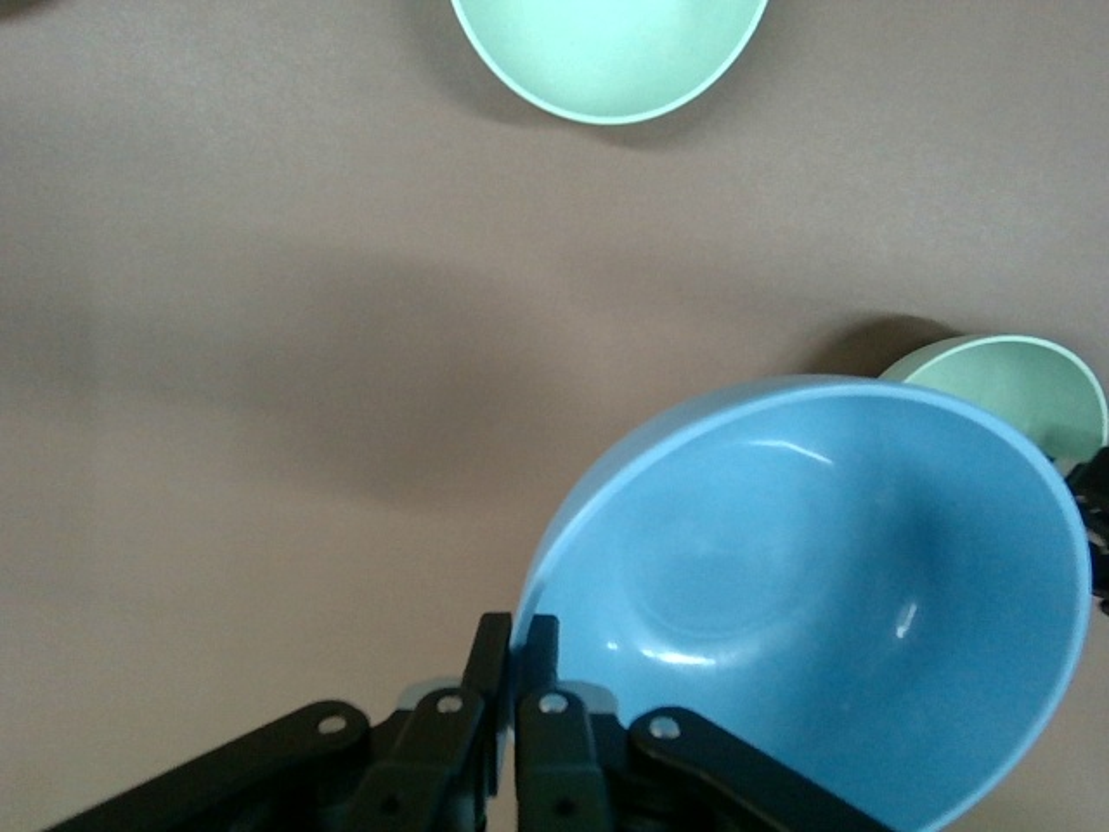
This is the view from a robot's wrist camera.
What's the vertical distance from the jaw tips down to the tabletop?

230 millimetres.

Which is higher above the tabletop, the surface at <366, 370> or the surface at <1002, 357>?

The surface at <1002, 357>.

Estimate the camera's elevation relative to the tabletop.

364 millimetres.

